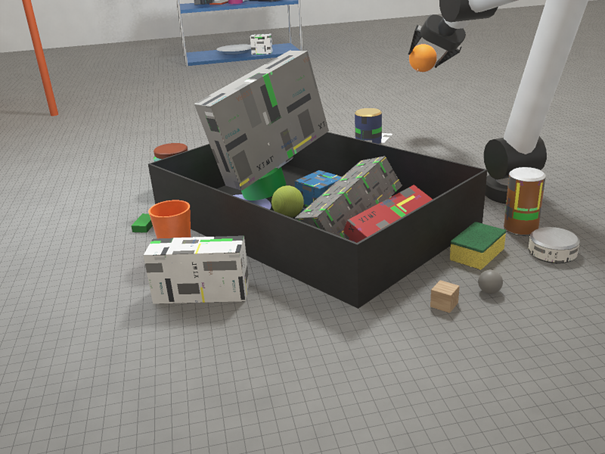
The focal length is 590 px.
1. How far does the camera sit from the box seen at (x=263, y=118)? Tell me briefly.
Roughly 4.0ft from the viewpoint.
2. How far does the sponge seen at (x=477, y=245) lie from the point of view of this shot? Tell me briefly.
Maybe 3.5ft.
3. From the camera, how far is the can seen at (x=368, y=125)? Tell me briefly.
5.3ft.
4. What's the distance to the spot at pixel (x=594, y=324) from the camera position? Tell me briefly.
It's about 3.0ft away.
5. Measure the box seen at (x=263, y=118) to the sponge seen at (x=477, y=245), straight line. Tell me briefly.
About 1.6ft apart.
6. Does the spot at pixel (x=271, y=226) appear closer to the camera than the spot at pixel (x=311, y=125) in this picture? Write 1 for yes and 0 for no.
1
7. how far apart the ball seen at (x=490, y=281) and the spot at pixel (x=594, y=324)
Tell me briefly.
Estimated: 0.5ft.
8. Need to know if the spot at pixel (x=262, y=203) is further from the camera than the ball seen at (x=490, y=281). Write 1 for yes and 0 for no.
1
